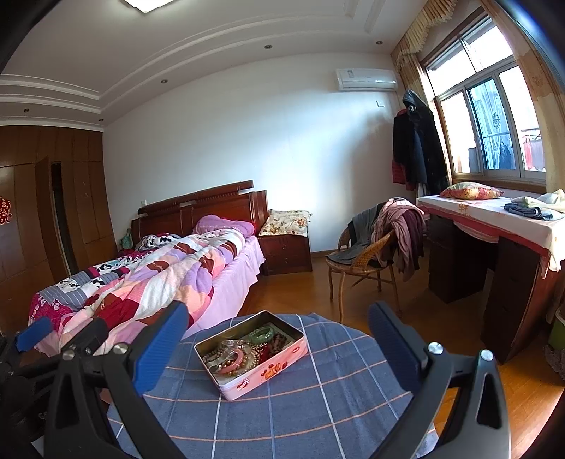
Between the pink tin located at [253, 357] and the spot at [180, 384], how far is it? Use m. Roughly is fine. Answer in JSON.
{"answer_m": 0.17}

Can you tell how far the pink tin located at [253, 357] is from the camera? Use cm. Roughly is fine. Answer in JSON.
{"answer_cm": 40}

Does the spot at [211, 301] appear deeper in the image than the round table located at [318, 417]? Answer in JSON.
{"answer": true}

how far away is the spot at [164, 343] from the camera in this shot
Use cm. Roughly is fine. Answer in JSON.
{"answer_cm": 8}

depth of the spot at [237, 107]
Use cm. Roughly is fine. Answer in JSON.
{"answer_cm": 231}

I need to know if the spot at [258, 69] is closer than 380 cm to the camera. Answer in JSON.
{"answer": true}

